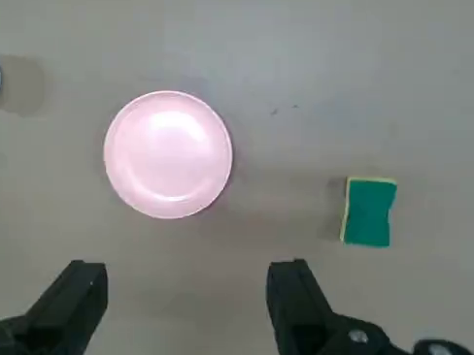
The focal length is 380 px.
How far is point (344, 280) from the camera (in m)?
0.60
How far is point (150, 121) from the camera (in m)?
0.60
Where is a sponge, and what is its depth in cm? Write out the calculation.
Position in the image: (368, 210)
Endpoints: (364, 246), (372, 177)
Size in the image = sqrt((372 - 364)**2 + (246 - 177)**2) = 69 px
Physical size ~ 10.4 cm
Depth = focal length * physical size / size in the image = 380 * 10.4 / 69 = 57.3 cm
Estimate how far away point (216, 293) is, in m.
0.62
